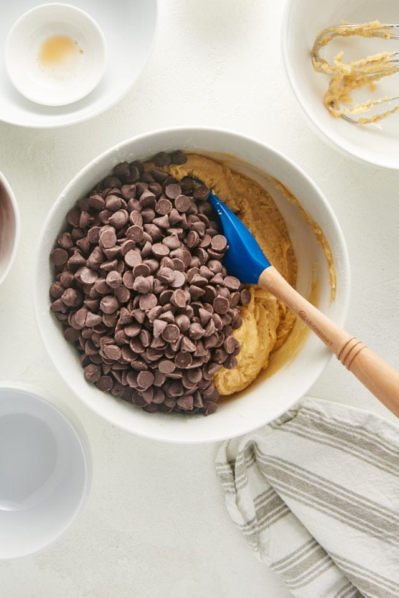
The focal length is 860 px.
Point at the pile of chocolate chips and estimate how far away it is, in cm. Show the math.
Location: (149, 289)
Opposite edges: (123, 162), (171, 410)
Apparent span = sqrt((171 - 123)^2 + (410 - 162)^2) = 253 px
Actual span ≈ 17.5 cm
Depth = focal length * actual span / apparent span = 860 * 17.5 / 253 = 59.5 cm
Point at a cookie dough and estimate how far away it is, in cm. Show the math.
Location: (276, 249)
Opposite edges: (222, 161), (265, 367)
Apparent span = sqrt((265 - 222)^2 + (367 - 161)^2) = 210 px
Actual span ≈ 15.6 cm
Depth = focal length * actual span / apparent span = 860 * 15.6 / 210 = 63.9 cm
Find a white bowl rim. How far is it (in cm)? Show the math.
Location: (187, 130)
Opposite edges: (85, 402), (282, 152)
Apparent span = sqrt((282 - 85)^2 + (402 - 152)^2) = 318 px
Actual span ≈ 22.0 cm
Depth = focal length * actual span / apparent span = 860 * 22.0 / 318 = 59.5 cm
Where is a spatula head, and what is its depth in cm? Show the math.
Location: (239, 246)
Opposite edges: (211, 192), (256, 283)
Apparent span = sqrt((256 - 211)^2 + (283 - 192)^2) = 102 px
Actual span ≈ 7.2 cm
Depth = focal length * actual span / apparent span = 860 * 7.2 / 102 = 60.7 cm
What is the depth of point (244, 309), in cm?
61.9
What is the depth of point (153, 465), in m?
0.696
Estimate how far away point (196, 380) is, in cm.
59.4
